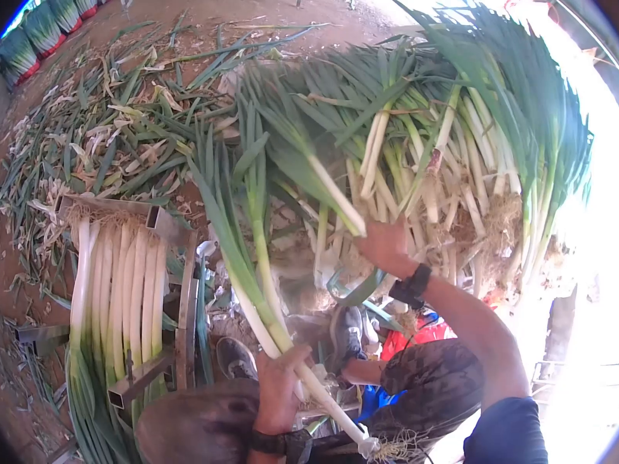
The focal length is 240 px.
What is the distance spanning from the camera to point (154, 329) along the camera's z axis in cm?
40.1

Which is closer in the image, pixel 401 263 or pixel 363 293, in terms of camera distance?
pixel 401 263

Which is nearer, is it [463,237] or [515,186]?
[515,186]

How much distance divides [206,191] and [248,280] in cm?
23.8

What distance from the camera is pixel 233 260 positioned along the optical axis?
40.9 cm

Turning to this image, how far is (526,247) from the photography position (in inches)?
16.25

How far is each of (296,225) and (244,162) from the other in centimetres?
26.5

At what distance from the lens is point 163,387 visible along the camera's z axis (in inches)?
14.14

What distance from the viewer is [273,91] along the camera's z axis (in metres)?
0.779

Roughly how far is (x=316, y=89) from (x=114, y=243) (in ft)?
2.627

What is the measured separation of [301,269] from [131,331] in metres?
0.493

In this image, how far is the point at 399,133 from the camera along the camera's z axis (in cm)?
56.5

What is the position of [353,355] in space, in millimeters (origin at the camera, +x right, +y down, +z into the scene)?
(125, 350, 603)

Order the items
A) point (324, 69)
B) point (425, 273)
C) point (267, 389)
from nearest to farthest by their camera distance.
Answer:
point (267, 389), point (425, 273), point (324, 69)

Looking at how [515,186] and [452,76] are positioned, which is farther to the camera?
[452,76]

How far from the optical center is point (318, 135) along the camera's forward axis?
0.703 meters

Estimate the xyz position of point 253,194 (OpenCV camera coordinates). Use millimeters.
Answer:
(-129, -87, 532)

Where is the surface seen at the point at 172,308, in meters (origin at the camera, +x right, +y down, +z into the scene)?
(-0.403, 0.223, 0.593)

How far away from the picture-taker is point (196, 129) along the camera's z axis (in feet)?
2.280

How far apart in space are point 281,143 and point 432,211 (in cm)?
46.3

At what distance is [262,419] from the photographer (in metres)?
0.254

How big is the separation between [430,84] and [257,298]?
2.636 feet

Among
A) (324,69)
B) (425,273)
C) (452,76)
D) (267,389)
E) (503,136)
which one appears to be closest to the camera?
(267,389)
